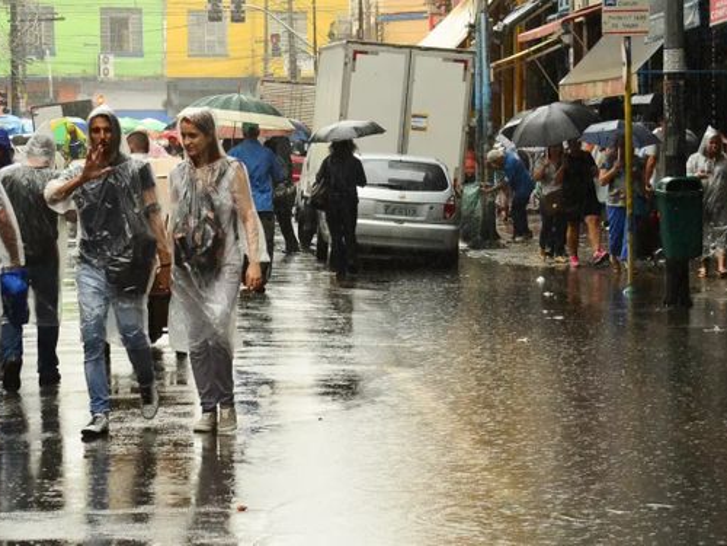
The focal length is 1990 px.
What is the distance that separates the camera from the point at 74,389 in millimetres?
12772

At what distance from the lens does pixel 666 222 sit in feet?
59.8

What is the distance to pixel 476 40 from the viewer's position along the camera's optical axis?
35.4m

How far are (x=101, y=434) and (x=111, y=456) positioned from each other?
62 cm

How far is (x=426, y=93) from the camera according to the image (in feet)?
98.5

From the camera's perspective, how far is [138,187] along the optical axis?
11.0 metres

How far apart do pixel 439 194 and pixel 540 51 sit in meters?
15.6

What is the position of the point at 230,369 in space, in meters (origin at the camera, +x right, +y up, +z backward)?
(-0.74, -0.53, -11.02)

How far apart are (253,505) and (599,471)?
1.84 meters

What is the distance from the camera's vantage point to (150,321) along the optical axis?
14.6 m

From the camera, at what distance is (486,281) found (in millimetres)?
23267

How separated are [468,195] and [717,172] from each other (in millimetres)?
10016

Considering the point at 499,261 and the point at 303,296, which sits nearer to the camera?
the point at 303,296

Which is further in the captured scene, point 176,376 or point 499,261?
point 499,261

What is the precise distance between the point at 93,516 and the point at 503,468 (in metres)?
2.21

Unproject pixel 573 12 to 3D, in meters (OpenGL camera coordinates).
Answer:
(3.75, 4.65, -35.60)

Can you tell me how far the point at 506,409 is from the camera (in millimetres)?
11751

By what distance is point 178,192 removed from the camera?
36.3 ft

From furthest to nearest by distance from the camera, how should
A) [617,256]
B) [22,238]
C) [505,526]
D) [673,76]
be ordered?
[617,256]
[673,76]
[22,238]
[505,526]

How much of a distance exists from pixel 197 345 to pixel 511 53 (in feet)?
133

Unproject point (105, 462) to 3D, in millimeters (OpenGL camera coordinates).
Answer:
(-1271, -931, -9812)

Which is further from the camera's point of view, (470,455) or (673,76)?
(673,76)

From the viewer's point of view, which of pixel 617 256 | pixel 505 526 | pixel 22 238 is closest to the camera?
pixel 505 526
